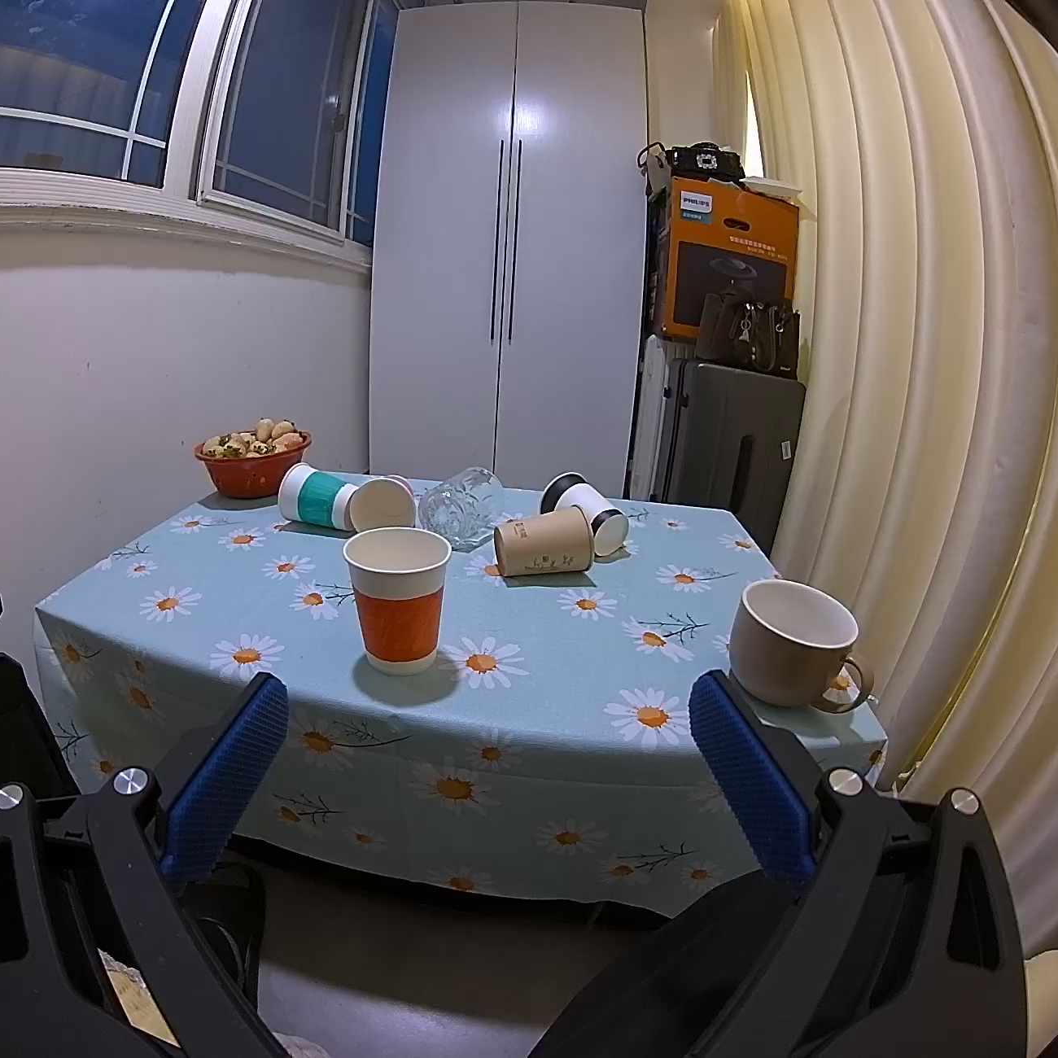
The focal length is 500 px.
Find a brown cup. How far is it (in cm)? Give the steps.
Position in the image: (557, 541)
Edges: (495, 544), (592, 537)
Size in the image = sqrt((592 - 495)**2 + (544 - 537)**2) = 97 px
Physical size ~ 9.6 cm
Distance = focal length * physical size / size in the image = 500 * 9.6 / 97 = 49.5 cm
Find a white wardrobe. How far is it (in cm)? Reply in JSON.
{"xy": [512, 185], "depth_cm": 147.4}
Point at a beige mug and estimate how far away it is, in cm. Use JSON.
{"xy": [792, 640], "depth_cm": 28.6}
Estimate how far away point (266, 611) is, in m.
0.42
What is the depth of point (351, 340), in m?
1.72
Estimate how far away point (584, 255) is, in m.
1.55
